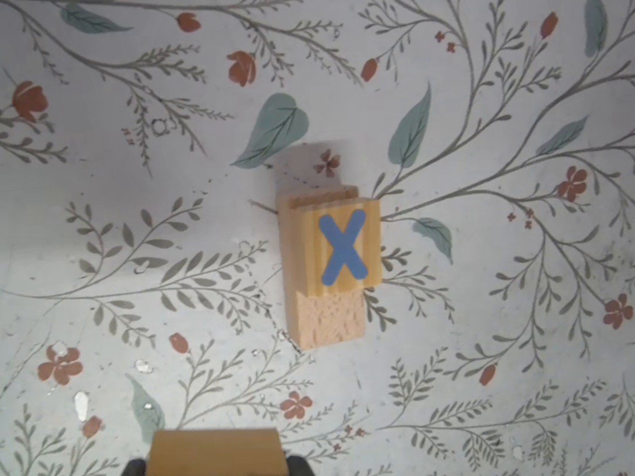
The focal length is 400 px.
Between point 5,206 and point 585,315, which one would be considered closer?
point 5,206

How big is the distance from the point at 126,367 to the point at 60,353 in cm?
2.6

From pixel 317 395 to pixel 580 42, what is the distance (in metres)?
0.188

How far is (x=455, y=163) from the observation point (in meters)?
0.196

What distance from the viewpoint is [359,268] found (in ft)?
0.495

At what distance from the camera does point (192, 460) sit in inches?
3.15

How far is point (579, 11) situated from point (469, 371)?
15.9cm

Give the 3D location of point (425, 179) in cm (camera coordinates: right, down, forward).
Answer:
(4.4, -2.3, 19.1)

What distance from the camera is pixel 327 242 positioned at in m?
0.144

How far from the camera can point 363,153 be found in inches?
6.97

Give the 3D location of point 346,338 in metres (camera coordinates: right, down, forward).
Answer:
(0.010, 0.039, 0.172)

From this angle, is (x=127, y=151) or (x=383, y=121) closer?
(x=127, y=151)

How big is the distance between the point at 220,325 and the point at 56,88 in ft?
0.345

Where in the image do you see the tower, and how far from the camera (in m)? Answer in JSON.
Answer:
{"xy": [336, 253], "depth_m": 0.146}

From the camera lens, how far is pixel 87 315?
139 mm

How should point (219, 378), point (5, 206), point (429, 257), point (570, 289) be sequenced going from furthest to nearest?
point (570, 289) → point (429, 257) → point (219, 378) → point (5, 206)

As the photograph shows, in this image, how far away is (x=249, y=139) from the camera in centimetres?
15.6

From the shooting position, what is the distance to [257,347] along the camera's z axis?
0.172 meters
